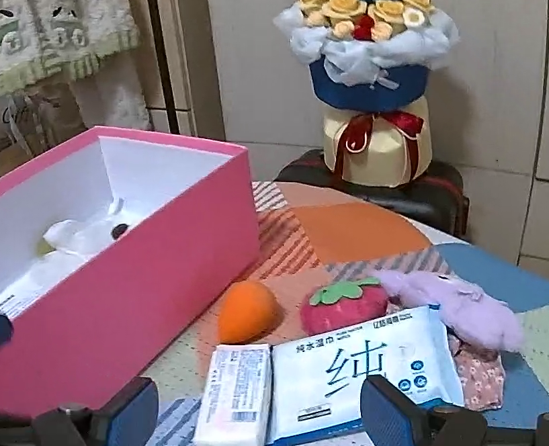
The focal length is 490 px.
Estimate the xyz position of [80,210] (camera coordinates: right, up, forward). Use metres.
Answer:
(-0.207, 0.016, 0.513)

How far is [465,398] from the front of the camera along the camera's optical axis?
27.7cm

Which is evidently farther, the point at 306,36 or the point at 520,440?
the point at 306,36

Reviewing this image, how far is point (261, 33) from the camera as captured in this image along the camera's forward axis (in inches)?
39.58

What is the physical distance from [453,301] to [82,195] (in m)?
0.388

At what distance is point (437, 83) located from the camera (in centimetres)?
91.2

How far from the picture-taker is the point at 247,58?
104.6 centimetres

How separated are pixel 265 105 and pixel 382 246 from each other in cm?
67.9

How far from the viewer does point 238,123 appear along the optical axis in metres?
1.138

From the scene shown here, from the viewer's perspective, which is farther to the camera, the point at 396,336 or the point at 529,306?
the point at 529,306

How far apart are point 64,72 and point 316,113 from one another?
59.7cm

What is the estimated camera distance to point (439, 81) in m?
0.909

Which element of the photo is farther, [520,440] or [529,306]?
[529,306]

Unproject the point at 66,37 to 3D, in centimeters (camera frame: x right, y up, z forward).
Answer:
(-48.3, 44.8, 105.7)

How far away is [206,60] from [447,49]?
0.775 m

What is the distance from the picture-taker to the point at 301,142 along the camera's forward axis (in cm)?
109.8

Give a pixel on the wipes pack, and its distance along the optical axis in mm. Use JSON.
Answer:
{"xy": [324, 382], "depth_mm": 303}

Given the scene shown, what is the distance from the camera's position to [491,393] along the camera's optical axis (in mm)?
289
